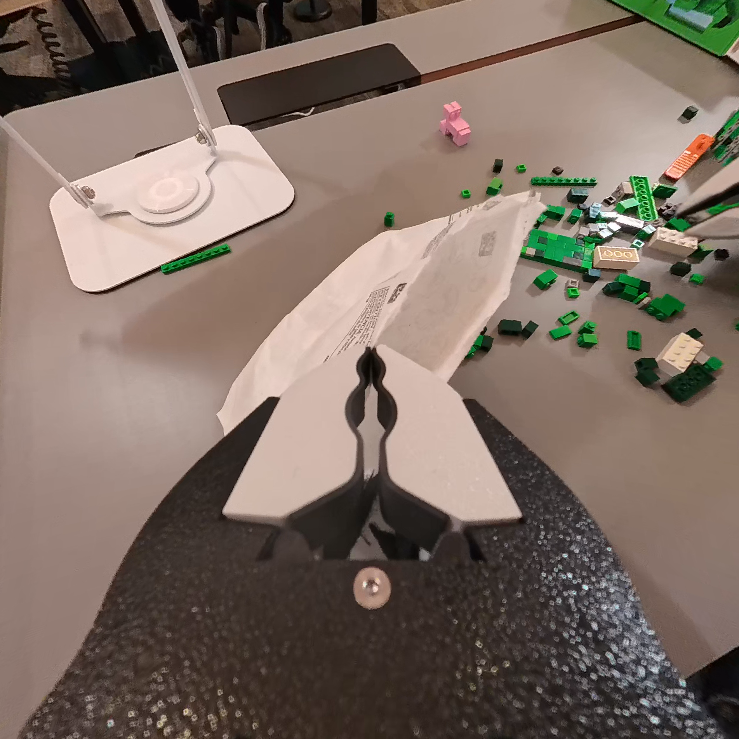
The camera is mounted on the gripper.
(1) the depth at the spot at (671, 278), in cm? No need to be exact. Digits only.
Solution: 28
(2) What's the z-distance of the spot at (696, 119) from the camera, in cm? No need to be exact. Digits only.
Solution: 36
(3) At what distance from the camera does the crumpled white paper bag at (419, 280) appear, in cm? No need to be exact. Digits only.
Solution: 14
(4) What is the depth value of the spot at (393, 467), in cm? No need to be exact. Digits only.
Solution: 7
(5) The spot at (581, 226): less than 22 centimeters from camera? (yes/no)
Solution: no
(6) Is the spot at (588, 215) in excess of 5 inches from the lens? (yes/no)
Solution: yes
